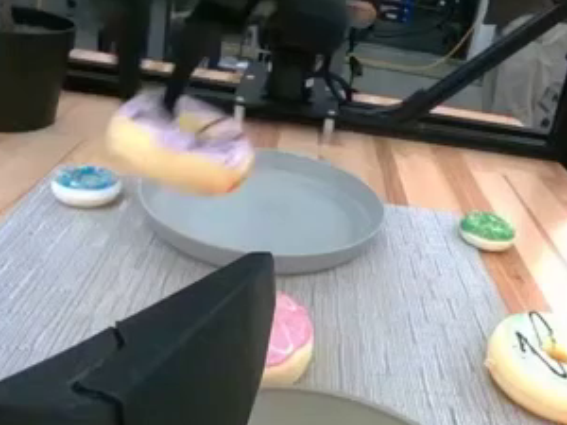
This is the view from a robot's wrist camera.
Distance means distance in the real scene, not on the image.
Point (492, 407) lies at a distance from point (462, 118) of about 541 mm.
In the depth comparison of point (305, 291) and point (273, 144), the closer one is point (305, 291).
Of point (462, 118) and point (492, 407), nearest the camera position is point (492, 407).
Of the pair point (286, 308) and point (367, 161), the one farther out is point (367, 161).
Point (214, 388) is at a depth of 85 mm.
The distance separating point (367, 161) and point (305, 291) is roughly 276 mm.
